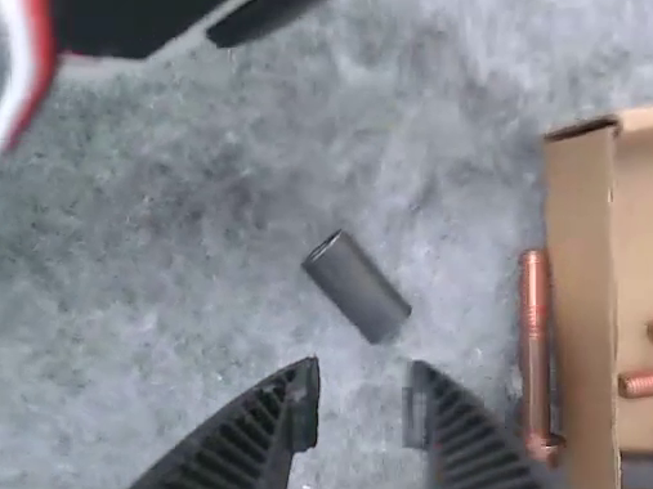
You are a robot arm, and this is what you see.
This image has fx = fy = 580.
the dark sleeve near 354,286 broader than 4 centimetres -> No.
